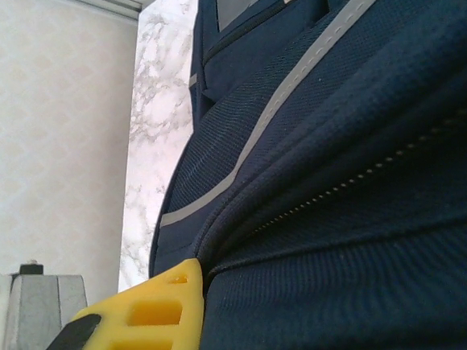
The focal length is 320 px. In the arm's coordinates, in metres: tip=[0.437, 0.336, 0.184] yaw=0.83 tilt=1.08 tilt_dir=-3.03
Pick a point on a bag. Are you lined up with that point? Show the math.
Bag: pixel (317, 199)
Going straight down, the gripper lands at: (444, 246)
Gap right in the image ≈ 0.035 m, ignoring height (the point only appears left of the landing spot because of the viewpoint)
Gap up in the image ≈ 0.023 m
Image right, in the arm's axes = (cos(yaw), sin(yaw)) = (cos(0.83), sin(0.83)) = (0.675, 0.738)
Image up, in the arm's axes = (-sin(yaw), cos(yaw)) = (-0.738, 0.675)
Move = gap right · image right + gap up · image up = 0.035 · (0.675, 0.738) + 0.023 · (-0.738, 0.675) = (0.007, 0.041) m
Target = tip + move = (0.437, 0.336) + (0.007, 0.041) = (0.444, 0.377) m
Distance to move = √(0.007² + 0.041²) = 0.042 m
Lined up (within 0.02 m)? 0.042 ≥ 0.02, so no
